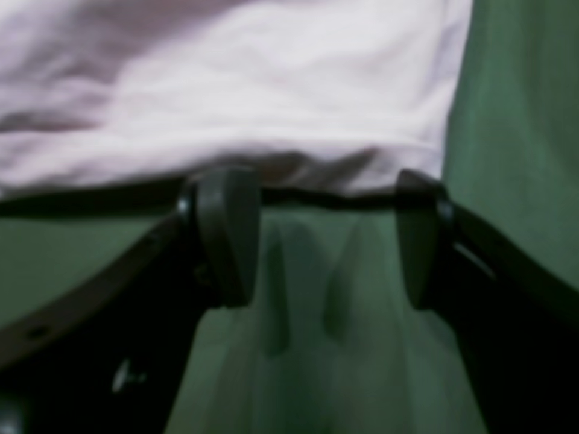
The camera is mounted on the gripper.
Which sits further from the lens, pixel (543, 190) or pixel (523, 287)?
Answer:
Pixel (543, 190) is farther.
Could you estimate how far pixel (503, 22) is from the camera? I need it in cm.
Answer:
That's 14.5cm.
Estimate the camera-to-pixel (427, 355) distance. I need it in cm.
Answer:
It's roughly 11.8cm from the lens.
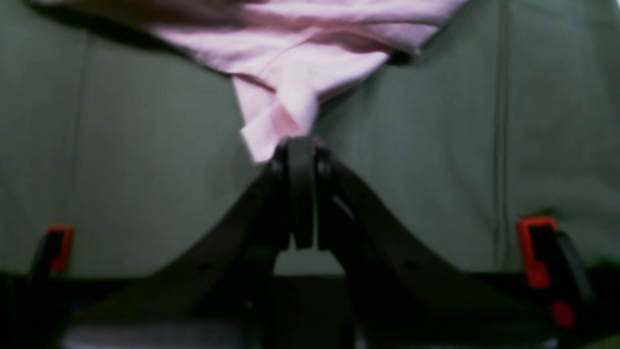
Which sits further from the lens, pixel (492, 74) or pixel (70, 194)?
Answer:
Pixel (492, 74) is farther.
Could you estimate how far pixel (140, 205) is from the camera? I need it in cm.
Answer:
That's 21.3cm.
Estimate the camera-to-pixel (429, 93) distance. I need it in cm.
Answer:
It's roughly 23.7cm from the lens.
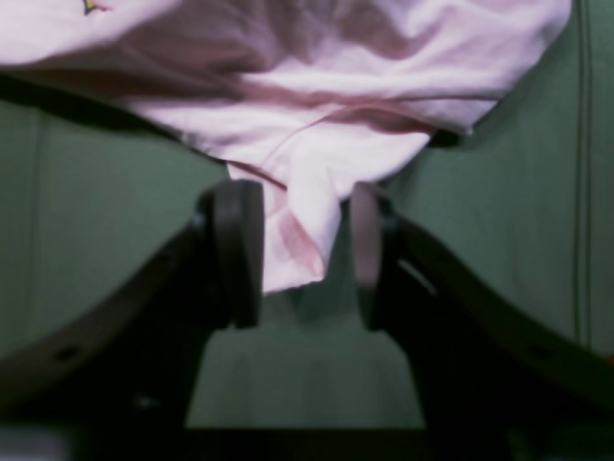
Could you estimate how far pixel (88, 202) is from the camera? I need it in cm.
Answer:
That's 22.8cm.
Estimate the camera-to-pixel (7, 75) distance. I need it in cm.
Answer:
It's roughly 23.1cm from the lens.
